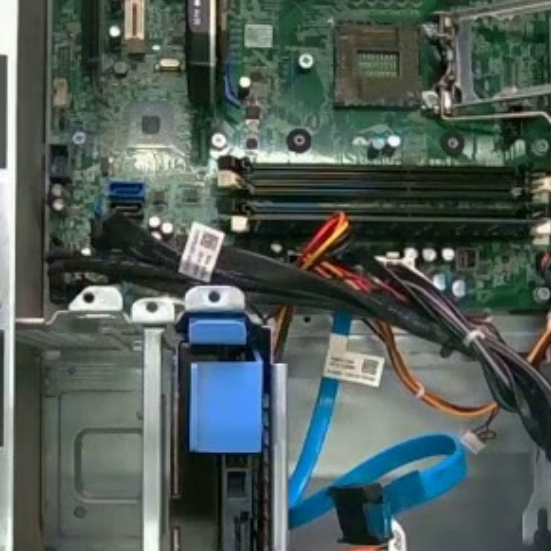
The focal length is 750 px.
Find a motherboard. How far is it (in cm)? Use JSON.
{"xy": [250, 59], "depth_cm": 36.5}
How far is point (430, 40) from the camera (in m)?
0.366
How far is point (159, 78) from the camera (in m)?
0.362
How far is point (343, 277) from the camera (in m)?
0.311
